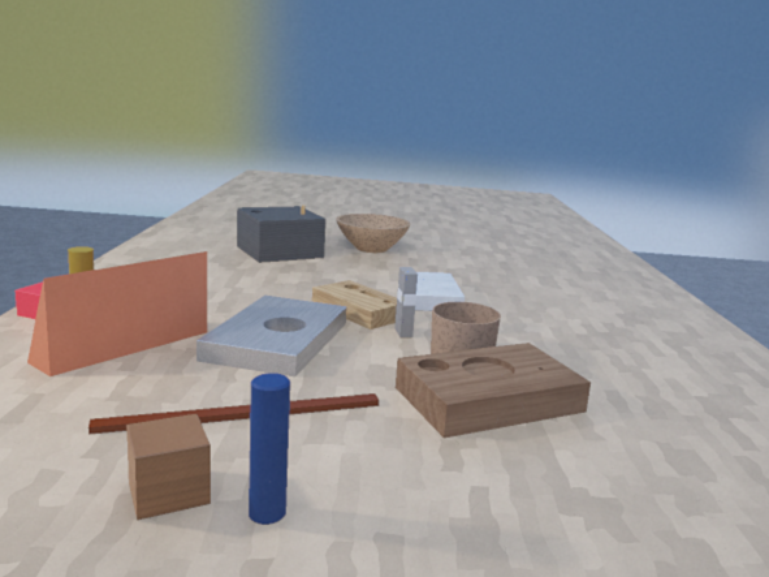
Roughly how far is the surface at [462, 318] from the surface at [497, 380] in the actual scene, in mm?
132
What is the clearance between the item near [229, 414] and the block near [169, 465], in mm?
56
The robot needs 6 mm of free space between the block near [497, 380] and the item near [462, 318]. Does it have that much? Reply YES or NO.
YES.
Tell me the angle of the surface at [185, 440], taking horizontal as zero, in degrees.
1
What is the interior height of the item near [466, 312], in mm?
37
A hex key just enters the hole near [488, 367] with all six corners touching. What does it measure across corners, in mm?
41
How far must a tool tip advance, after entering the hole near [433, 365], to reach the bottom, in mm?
7
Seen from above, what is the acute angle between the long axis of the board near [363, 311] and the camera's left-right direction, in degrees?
46
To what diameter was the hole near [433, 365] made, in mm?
24
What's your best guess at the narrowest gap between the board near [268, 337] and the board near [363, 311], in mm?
9
